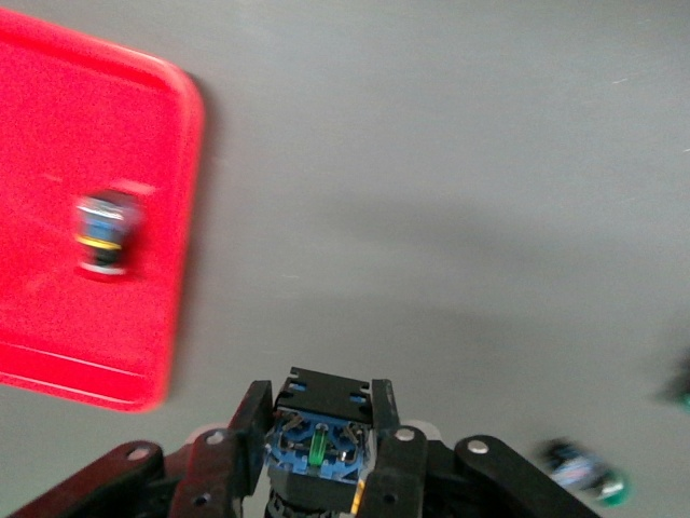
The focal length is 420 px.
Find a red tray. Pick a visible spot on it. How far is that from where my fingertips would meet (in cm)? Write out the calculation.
Where the fingertips would meet: pixel (322, 421), depth: about 16.4 cm
Red tray: pixel (99, 116), depth: about 33.8 cm
Forward = object depth - fingertip depth = 33.8 - 16.4 = 17.4 cm
Right of the fingertips: about -19.2 cm
Down from the fingertips: about -18.3 cm
Total distance = sqrt(forward^2 + right^2 + down^2) = sqrt(17.4^2 + (-19.2)^2 + (-18.3)^2) = 31.7 cm
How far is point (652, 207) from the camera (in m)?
0.354
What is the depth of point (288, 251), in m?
0.379
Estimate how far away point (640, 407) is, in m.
0.430
